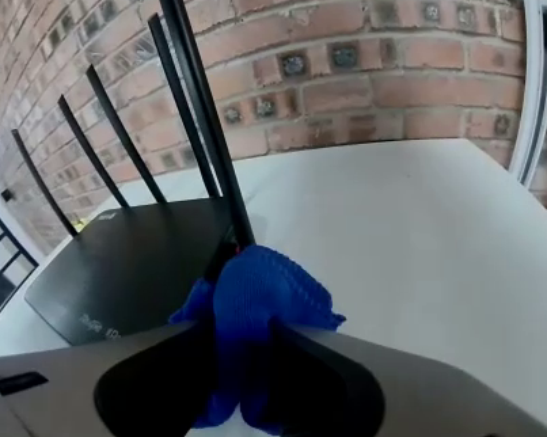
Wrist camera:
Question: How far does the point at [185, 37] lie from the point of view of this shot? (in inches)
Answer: 3.2

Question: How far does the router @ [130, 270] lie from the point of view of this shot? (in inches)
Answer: 5.7

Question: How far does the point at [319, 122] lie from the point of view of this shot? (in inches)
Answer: 13.6

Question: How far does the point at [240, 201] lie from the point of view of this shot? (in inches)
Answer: 5.4

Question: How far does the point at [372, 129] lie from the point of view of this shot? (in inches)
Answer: 13.2

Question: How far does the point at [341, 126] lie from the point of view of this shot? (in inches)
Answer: 13.5

